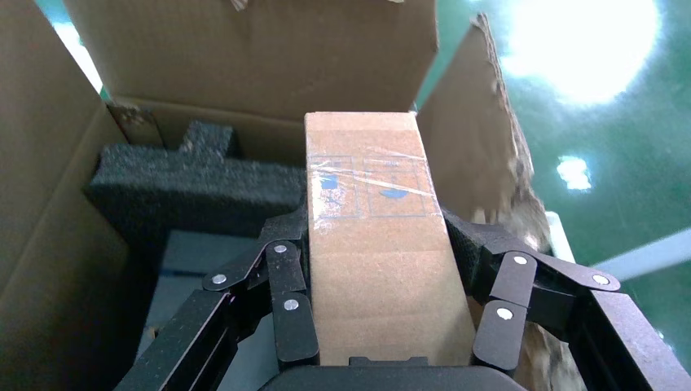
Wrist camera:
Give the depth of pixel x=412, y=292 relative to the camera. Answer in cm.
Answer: 11.6 cm.
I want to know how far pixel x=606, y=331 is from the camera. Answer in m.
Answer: 0.083 m.
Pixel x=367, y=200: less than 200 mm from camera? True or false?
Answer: True.
